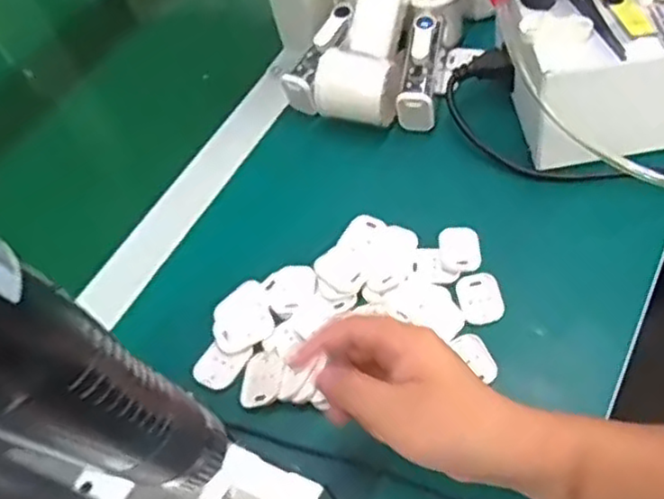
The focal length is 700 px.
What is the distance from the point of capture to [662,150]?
21.25 inches

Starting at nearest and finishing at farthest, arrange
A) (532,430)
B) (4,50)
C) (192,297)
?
(532,430)
(192,297)
(4,50)

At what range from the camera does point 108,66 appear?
1064 millimetres

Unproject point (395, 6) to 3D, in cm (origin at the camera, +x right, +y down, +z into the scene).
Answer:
(5.6, -19.9, 59.3)

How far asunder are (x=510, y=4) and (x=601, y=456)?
0.339 m

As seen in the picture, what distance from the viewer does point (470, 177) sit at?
0.601 m

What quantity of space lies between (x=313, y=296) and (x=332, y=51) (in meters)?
0.210

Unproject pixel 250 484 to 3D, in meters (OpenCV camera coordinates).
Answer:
(-0.040, 0.123, 0.374)

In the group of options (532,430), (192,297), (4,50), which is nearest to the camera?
(532,430)

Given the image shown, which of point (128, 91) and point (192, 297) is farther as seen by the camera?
point (128, 91)

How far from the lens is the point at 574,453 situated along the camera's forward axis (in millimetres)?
348

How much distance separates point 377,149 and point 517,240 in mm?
147

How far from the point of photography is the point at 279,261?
0.672 metres

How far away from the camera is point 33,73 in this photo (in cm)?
101.7

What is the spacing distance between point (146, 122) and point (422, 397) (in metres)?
0.851

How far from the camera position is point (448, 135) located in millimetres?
592

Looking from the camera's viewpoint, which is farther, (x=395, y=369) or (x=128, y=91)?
(x=128, y=91)

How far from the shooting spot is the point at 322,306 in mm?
511

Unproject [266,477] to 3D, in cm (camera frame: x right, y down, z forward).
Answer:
(-3.2, 12.0, 37.3)

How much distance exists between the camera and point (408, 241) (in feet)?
1.742

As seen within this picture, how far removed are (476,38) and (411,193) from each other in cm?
16.9

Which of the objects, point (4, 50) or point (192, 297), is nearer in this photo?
point (192, 297)

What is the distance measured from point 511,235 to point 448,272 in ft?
0.403
